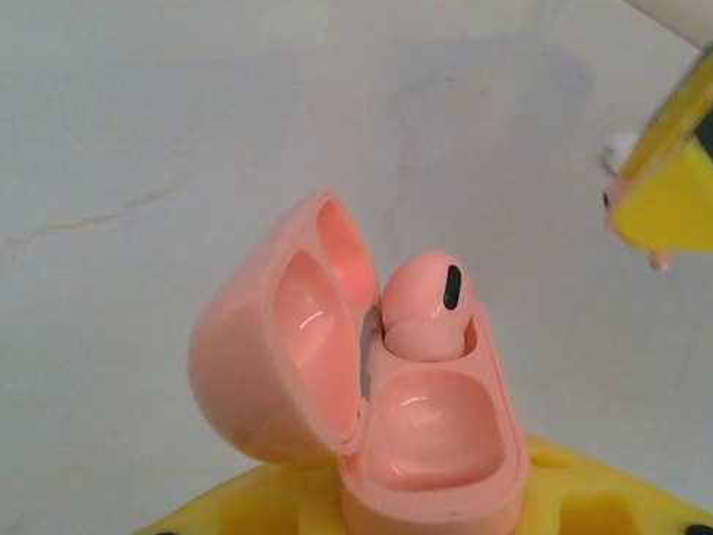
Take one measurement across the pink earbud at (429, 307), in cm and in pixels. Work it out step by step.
True size ≈ 1.4 cm
Edge pixels: (381, 307), (472, 307)
Size in pixels = 472 − 381 = 91 px
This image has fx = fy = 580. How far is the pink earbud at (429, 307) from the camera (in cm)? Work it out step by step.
Depth = focal length × true size ÷ size in pixels = 580 × 1.4 ÷ 91 = 8.9 cm
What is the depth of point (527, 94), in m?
0.450
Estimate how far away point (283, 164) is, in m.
0.302
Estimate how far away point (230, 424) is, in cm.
6.0
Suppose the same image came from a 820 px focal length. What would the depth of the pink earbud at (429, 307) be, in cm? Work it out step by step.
Depth = focal length × true size ÷ size in pixels = 820 × 1.4 ÷ 91 = 12.6 cm
